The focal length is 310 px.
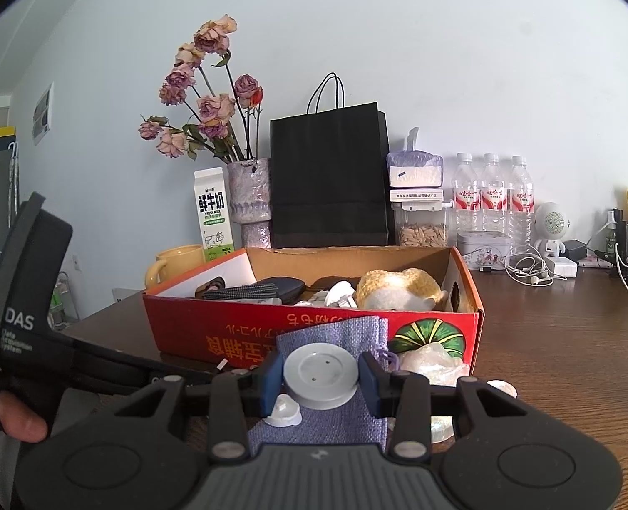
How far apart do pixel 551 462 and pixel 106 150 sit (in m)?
1.48

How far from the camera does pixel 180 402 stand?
0.07 m

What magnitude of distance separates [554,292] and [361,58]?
0.65 m

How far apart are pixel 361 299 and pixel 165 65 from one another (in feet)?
3.56

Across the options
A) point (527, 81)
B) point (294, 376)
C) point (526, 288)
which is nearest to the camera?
point (294, 376)

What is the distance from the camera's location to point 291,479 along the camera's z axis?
0.144 feet

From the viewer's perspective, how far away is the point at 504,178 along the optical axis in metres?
0.56

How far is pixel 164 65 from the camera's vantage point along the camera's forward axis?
86.6cm

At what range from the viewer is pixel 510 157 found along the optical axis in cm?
56.9

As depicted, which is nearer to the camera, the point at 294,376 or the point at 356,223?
the point at 294,376

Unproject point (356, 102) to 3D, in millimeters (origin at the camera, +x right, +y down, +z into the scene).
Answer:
(98, -368, 677)

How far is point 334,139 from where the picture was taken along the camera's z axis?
0.61 metres

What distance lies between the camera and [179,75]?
535 mm

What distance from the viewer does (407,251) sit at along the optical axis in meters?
0.42

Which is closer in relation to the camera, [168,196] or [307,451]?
[307,451]

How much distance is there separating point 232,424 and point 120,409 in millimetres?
33

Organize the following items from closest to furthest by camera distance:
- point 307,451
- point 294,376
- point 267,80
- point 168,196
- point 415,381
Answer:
1. point 307,451
2. point 415,381
3. point 294,376
4. point 267,80
5. point 168,196

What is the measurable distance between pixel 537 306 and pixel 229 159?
70.7cm

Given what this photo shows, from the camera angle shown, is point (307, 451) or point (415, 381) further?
point (415, 381)

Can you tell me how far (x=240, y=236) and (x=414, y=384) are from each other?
741 millimetres

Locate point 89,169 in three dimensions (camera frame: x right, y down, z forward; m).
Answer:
(-1.053, -0.430, 1.137)

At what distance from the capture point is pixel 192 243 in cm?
96.2

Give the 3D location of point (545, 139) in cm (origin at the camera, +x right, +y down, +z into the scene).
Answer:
(52.2, -28.1, 52.5)
